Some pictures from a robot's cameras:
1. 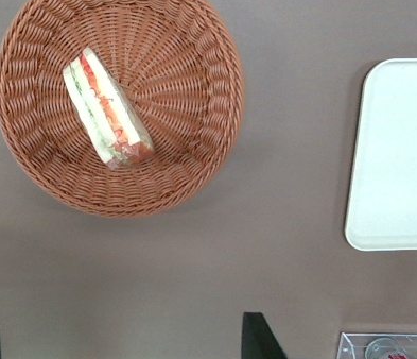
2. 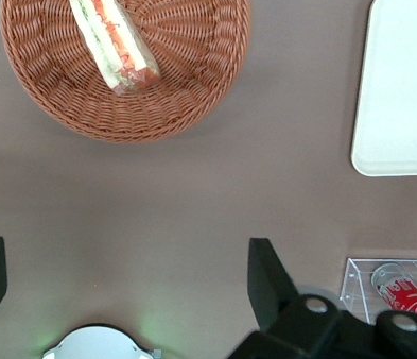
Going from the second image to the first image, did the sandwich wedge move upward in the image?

No

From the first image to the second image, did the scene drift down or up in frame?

Up

